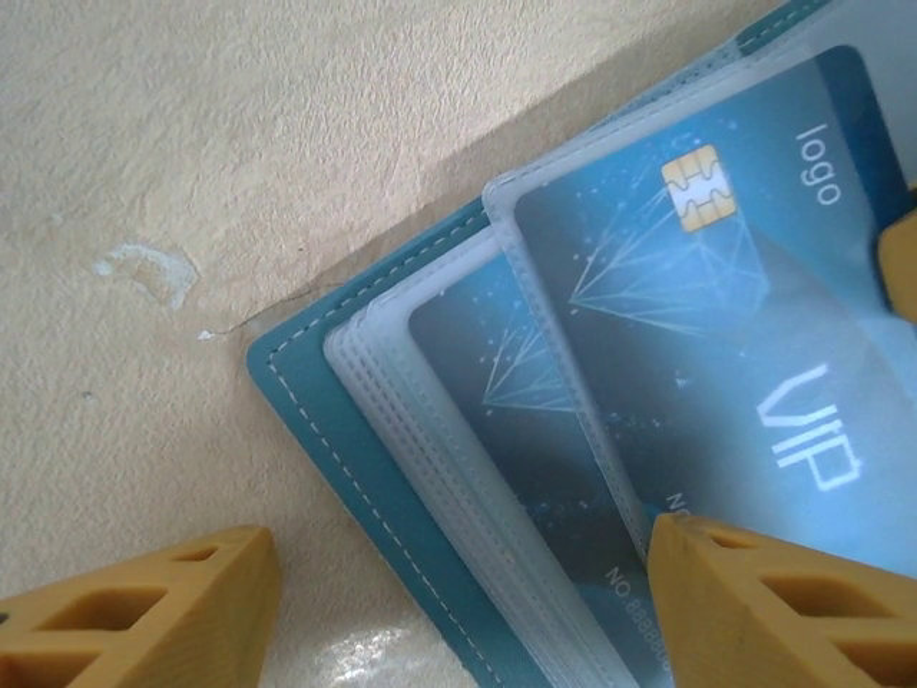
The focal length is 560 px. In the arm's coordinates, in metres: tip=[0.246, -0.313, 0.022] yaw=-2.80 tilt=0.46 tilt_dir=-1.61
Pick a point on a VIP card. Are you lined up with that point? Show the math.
VIP card: pixel (745, 316)
Where the gripper would land: (457, 544)
Gap right in the picture: about 0.046 m
Gap up in the picture: about 0.038 m
Picture right, in the arm's axes = (cos(yaw), sin(yaw)) = (cos(-2.80), sin(-2.80)) = (-0.942, -0.335)
Picture up, in the arm's axes = (-sin(yaw), cos(yaw)) = (0.335, -0.942)
Move = gap right * picture right + gap up * picture up = 0.046 * (-0.942, -0.335) + 0.038 * (0.335, -0.942) = (-0.031, -0.051) m
Target = tip + move = (0.246, -0.313) + (-0.031, -0.051) = (0.215, -0.364) m
Length of the move = sqrt((-0.031)^2 + (-0.051)^2) = 0.060 m
Lined up (within 0.02 m)? 0.060 >= 0.02, so no
